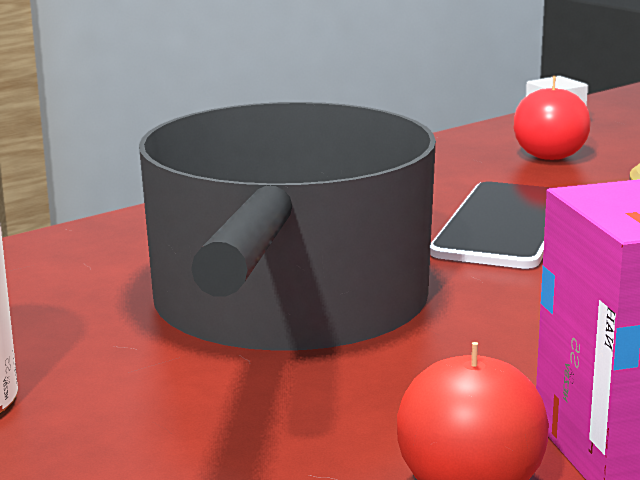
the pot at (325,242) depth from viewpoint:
67 centimetres
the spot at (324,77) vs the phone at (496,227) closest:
The phone at (496,227)
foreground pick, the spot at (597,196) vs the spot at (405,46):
The spot at (597,196)
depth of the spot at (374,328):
70 centimetres
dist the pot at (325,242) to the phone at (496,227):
21 centimetres
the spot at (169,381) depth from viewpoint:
66 centimetres
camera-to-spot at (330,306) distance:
68 centimetres
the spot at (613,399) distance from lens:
53 centimetres
